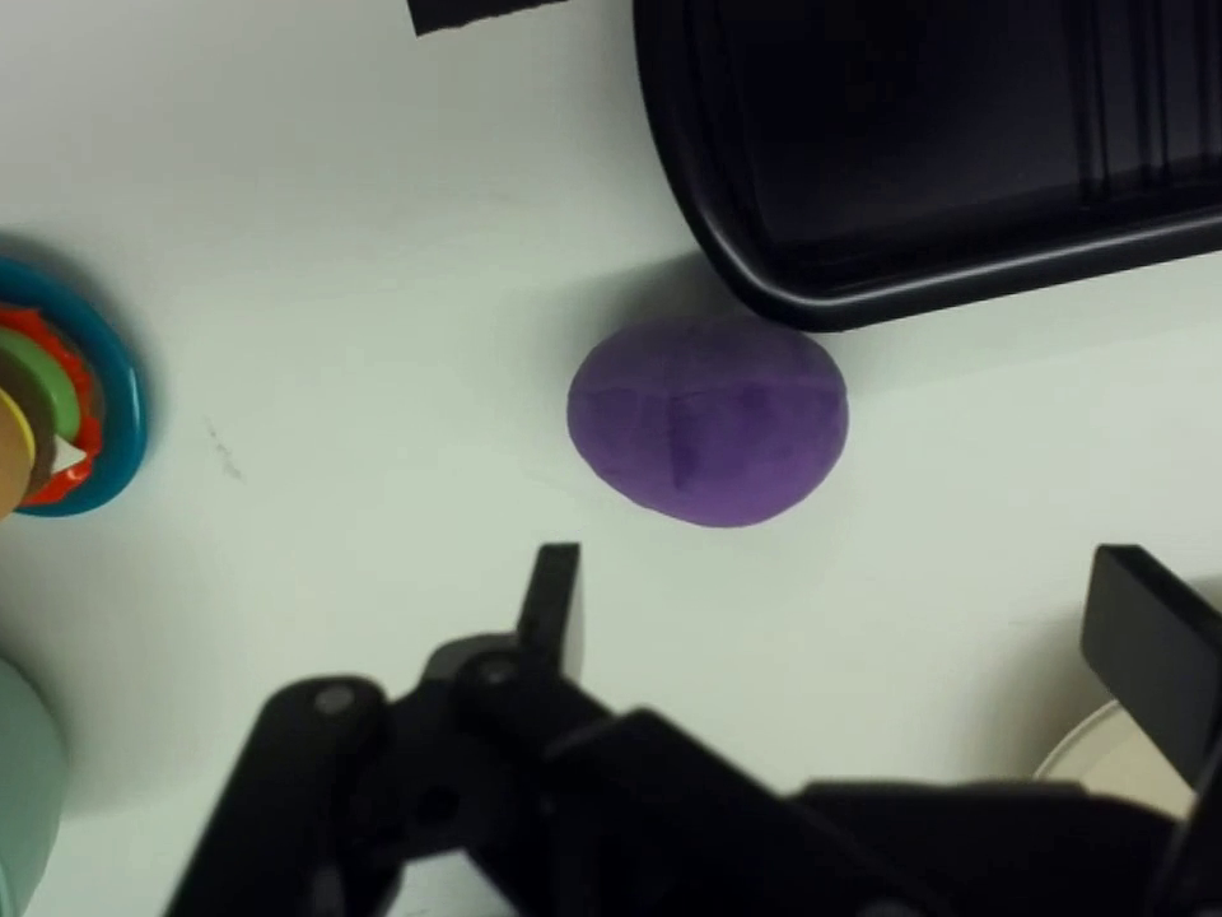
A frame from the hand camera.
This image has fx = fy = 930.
Q1. Let's figure out how wide the ball is. No need to be exact.
A1. 8 cm

Q2. Please tell me the depth of the ball as seen from the camera. No need to be exact.
A2. 25 cm

